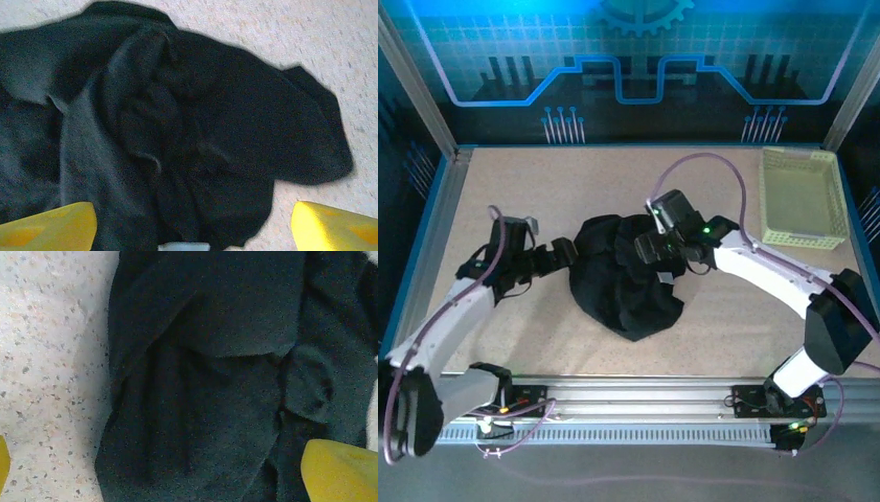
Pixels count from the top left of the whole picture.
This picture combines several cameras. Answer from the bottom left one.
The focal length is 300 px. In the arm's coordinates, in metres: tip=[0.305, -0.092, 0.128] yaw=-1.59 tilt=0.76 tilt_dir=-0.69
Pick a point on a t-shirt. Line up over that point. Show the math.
T-shirt: pixel (212, 358)
Spot straight below the gripper: (62, 410)
Gap right in the image ≈ 0.075 m
Gap up in the image ≈ 0.032 m
Image right, in the arm's axes = (cos(yaw), sin(yaw)) = (cos(-1.59), sin(-1.59)) = (-0.019, -1.000)
Image up, in the arm's axes = (-sin(yaw), cos(yaw)) = (1.000, -0.019)
Move = gap right × image right + gap up × image up = 0.075 × (-0.019, -1.000) + 0.032 × (1.000, -0.019) = (0.031, -0.076) m
Goal = tip + move = (0.305, -0.092) + (0.031, -0.076) = (0.336, -0.168) m
Distance to move = √(0.031² + (-0.076)²) = 0.082 m
Lined up to begin with (within 0.02 m)? 0.082 ≥ 0.02, so no
